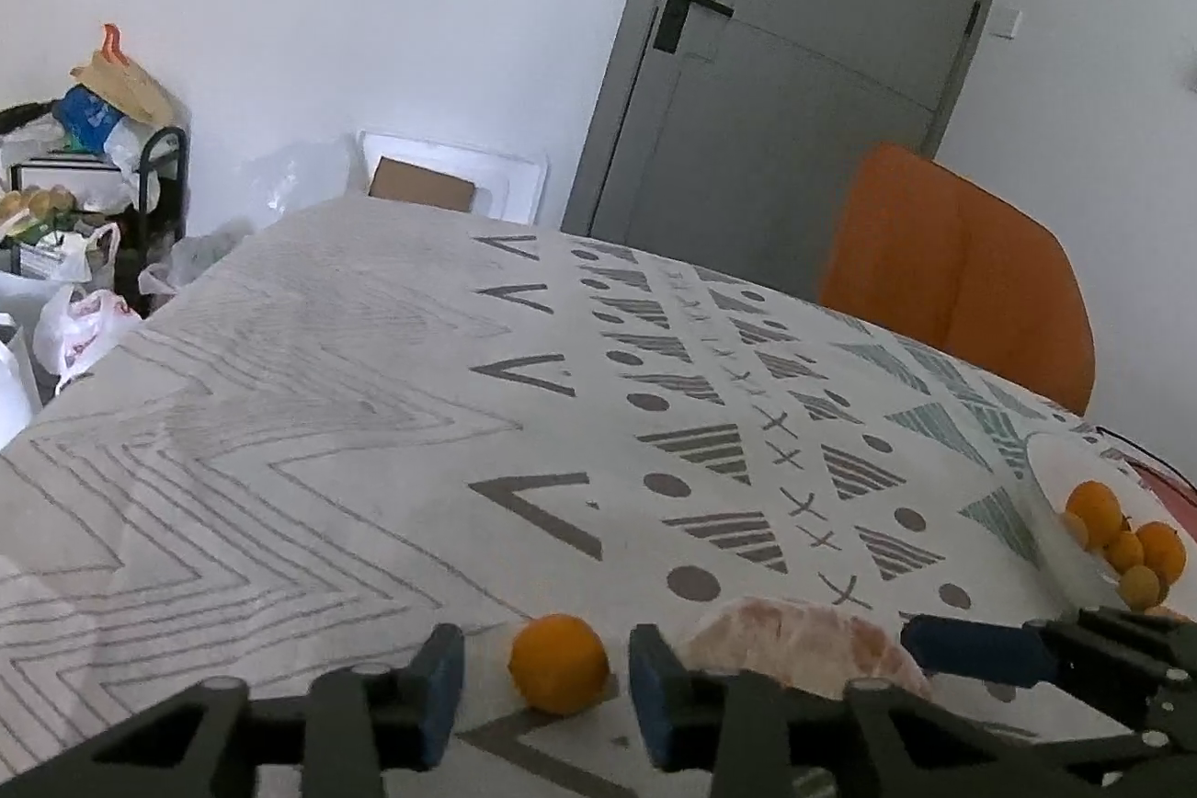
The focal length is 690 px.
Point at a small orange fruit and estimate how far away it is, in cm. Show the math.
Position in the image: (559, 661)
Opposite edges: (513, 684), (605, 647)
Apparent span = √((605 - 513)² + (684 - 647)²) = 99 px
Real span ≈ 2.4 cm
Depth = focal length × real span / apparent span = 690 × 2.4 / 99 = 16.7 cm
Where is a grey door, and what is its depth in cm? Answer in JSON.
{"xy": [787, 50], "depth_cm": 133.7}
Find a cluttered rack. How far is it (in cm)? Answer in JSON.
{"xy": [51, 233], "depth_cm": 117.6}
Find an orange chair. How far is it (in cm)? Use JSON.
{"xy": [962, 270], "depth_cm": 74.1}
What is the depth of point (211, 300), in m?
0.283
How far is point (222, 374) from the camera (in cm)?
23.7
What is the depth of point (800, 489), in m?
0.278
